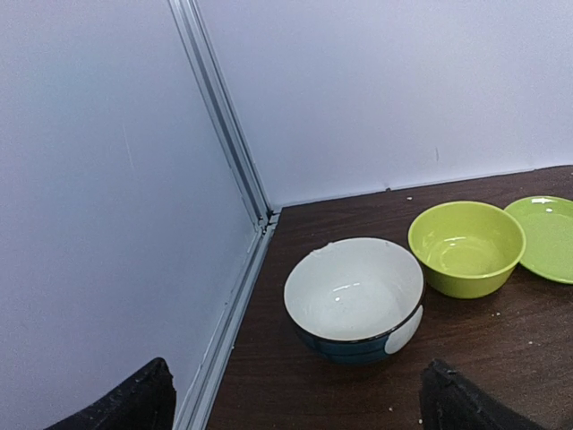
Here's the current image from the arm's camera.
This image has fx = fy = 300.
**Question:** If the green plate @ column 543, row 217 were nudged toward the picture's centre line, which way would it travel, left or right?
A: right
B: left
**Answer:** B

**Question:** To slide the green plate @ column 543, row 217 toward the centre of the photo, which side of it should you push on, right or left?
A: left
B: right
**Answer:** B

